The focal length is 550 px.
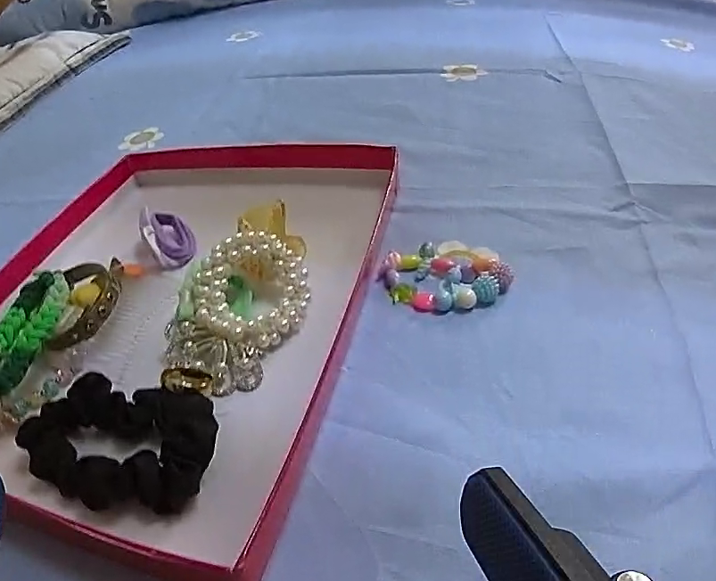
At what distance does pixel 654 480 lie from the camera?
18.0 centimetres

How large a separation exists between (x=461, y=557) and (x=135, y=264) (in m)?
0.25

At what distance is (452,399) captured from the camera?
0.730 feet

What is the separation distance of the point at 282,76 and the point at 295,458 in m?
0.48

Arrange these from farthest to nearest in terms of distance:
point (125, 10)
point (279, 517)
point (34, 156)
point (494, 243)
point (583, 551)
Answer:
point (125, 10), point (34, 156), point (494, 243), point (279, 517), point (583, 551)

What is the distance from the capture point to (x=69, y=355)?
24.3cm

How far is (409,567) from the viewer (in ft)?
0.54

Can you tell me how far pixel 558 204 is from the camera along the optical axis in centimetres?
33.3

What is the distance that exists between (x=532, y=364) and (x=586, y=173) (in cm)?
18.7

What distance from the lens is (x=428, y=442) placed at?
0.21 m

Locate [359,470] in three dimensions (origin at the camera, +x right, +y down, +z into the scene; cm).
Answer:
(0.2, 6.7, 19.8)

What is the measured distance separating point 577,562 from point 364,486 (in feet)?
0.40

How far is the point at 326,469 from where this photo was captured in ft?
0.65

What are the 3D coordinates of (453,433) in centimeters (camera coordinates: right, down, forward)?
(3.9, 5.5, 20.9)

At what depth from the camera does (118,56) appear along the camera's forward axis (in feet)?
2.46

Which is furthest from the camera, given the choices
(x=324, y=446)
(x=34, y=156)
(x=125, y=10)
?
(x=125, y=10)

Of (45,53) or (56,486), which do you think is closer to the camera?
(56,486)

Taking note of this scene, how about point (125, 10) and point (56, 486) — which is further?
point (125, 10)

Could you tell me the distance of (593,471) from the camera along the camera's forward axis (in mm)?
187

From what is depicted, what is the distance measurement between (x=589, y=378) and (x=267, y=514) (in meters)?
0.15

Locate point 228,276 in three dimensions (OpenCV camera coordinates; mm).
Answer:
(-62, -7, 261)

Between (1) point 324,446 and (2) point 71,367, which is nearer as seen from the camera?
(1) point 324,446

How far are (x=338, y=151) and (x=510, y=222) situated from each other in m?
0.12
